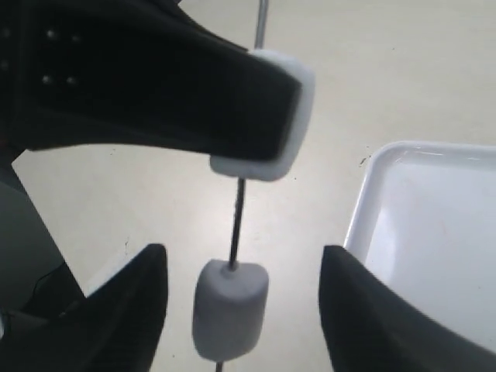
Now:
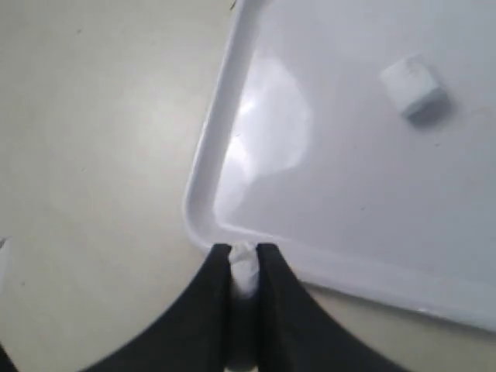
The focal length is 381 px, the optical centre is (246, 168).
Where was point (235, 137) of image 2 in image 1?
[376, 256]
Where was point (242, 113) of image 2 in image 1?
[383, 238]
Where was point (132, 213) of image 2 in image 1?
[279, 305]
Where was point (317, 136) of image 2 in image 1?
[453, 267]
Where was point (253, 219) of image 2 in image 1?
hidden
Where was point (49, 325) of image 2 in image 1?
out of view
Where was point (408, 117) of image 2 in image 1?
out of view
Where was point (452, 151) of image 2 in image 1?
out of view
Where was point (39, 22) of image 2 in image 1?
hidden
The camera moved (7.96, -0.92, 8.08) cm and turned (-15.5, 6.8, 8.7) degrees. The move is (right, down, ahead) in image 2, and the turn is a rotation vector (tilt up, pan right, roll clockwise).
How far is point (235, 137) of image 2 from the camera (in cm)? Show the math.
Match in image 1: (376, 256)
Lens distortion: small
Corrected for the turn = (376, 256) rotated by (15.5, -6.8, -8.7) degrees = (329, 134)
Parallax in x = 329 − 235 = 94 px
Pixels from centre = 329 − 246 = 83 px
Depth = (focal length × move right − pixels from centre × move ahead) ÷ parallax = (381 × 7.96 − 83 × 8.08) ÷ 94 = (3032.76 − 670.64) ÷ 94 = 2362.12 ÷ 94 = 25.1 cm
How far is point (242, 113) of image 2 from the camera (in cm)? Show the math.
Match in image 1: (383, 238)
Lens distortion: small
Corrected for the turn = (383, 238) rotated by (15.5, -6.8, -8.7) degrees = (334, 116)
Parallax in x = 334 − 242 = 92 px
Pixels from centre = 334 − 246 = 88 px
Depth = (focal length × move right − pixels from centre × move ahead) ÷ parallax = (381 × 7.96 − 88 × 8.08) ÷ 92 = (3032.76 − 711.04) ÷ 92 = 2321.72 ÷ 92 = 25.2 cm
